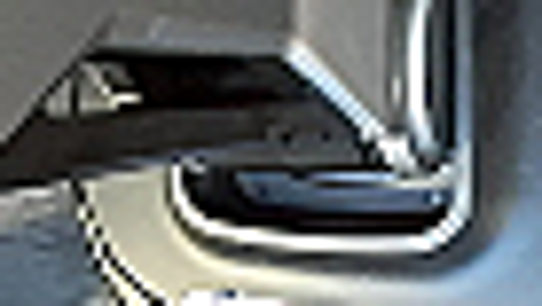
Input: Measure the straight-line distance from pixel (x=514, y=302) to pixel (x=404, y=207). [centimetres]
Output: 9.9 centimetres
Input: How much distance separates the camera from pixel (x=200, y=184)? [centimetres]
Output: 52.5 centimetres
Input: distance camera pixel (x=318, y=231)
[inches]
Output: 18.8 inches
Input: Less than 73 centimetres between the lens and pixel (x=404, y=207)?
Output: yes
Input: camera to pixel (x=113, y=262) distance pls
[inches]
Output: 22.1 inches
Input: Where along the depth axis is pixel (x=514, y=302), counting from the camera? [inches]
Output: 16.7 inches
